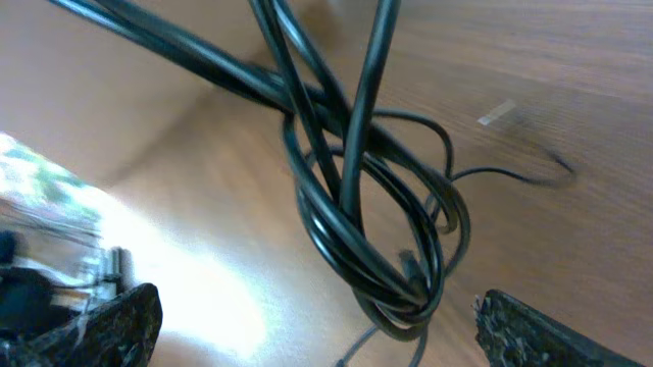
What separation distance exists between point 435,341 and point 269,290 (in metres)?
0.191

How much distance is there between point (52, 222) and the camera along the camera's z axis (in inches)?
83.55

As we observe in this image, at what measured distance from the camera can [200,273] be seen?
1.511 feet

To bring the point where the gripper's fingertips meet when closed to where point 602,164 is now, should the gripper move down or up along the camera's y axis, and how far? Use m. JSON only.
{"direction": "up", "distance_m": 0.051}

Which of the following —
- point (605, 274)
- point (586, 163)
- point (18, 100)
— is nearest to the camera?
point (605, 274)

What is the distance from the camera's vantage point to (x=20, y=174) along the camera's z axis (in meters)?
2.007

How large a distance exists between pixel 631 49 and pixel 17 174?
2.744 meters

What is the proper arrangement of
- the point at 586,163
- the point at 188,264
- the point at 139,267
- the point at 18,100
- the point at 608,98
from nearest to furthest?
1. the point at 586,163
2. the point at 608,98
3. the point at 188,264
4. the point at 139,267
5. the point at 18,100

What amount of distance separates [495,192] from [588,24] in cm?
24.9

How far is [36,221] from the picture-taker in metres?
2.062

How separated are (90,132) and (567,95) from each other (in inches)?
36.64

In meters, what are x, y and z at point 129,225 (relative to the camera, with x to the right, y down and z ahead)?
(-0.390, 0.085, 0.658)

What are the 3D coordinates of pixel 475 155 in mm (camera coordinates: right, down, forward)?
(162, -30, 351)

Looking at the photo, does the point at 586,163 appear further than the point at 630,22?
No

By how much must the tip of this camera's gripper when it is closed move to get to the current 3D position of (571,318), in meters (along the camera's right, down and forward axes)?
(0.174, 0.060, 0.135)

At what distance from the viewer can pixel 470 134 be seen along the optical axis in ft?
1.217

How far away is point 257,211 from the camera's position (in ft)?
1.573

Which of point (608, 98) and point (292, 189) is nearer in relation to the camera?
point (608, 98)

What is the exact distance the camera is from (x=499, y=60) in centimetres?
41.8

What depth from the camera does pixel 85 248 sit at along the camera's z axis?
2271mm

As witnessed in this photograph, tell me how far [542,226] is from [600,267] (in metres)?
0.048

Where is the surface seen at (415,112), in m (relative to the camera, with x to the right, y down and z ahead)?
(0.122, -0.094, 0.438)

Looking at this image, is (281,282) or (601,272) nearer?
(601,272)

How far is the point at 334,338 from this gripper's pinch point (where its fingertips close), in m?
0.240

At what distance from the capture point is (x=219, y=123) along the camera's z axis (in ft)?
2.399

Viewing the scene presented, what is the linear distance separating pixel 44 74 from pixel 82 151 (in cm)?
18.4

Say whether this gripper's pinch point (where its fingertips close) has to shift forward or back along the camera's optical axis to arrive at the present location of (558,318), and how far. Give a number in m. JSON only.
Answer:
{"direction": "forward", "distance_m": 0.139}
